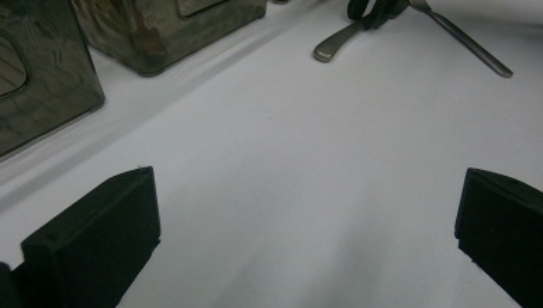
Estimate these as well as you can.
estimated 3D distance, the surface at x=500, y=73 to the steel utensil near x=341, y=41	14.7 cm.
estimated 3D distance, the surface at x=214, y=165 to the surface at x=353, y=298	9.9 cm.
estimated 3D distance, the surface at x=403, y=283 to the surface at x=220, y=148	12.0 cm.
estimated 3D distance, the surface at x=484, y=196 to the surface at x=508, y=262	1.5 cm.
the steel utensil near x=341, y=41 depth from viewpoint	27.9 cm.
